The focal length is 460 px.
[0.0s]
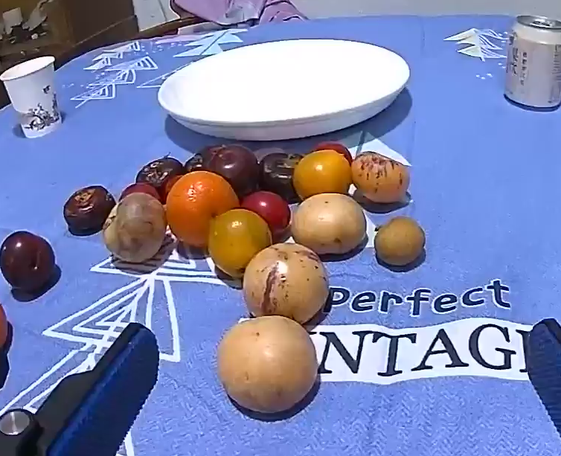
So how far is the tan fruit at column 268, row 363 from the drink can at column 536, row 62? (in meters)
0.386 meters
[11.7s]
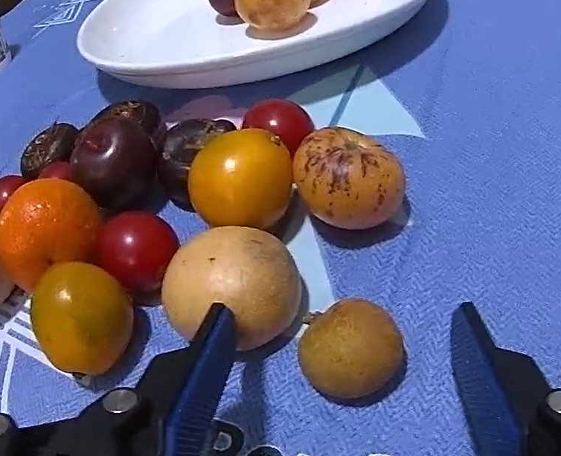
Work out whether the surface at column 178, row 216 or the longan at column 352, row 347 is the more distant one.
the surface at column 178, row 216
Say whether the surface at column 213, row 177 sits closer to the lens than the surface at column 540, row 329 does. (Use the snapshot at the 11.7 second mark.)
nope
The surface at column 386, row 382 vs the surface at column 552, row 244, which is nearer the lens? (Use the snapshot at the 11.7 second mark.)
the surface at column 386, row 382
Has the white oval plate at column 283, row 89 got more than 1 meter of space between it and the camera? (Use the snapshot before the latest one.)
nope
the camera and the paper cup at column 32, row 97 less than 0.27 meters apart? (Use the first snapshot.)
nope
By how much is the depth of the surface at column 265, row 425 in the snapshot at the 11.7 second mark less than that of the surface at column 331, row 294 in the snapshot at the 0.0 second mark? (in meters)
0.119 meters
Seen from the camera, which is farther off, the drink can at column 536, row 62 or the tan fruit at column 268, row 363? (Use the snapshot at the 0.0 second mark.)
the drink can
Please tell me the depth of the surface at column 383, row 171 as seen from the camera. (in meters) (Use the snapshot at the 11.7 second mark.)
0.147 meters
